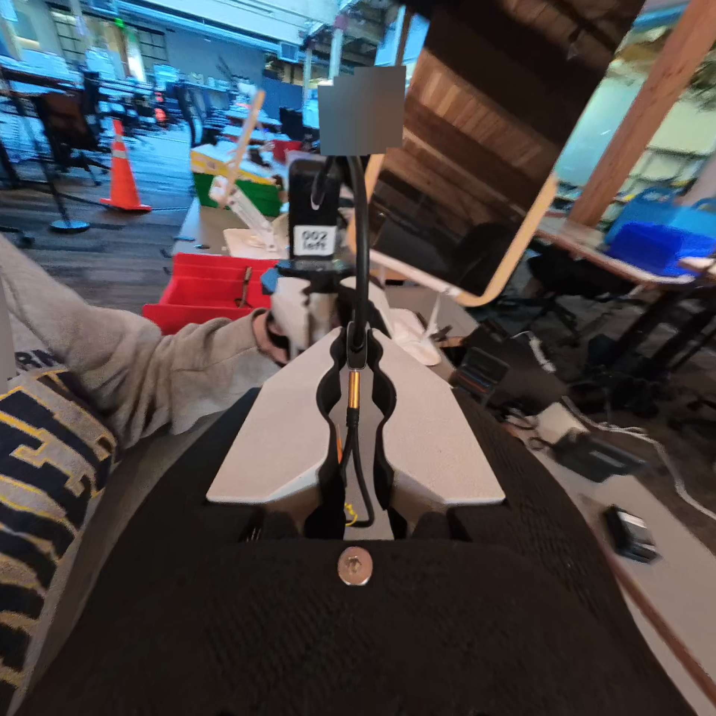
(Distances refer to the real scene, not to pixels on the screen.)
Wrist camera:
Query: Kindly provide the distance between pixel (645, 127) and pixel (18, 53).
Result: ~7.33 m
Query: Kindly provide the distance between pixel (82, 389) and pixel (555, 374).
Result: ~2.25 m
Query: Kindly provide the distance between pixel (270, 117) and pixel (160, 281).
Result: ~4.50 m
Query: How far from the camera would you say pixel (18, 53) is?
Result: That's 4.08 m.
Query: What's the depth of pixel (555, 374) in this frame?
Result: It's about 1.93 m away.
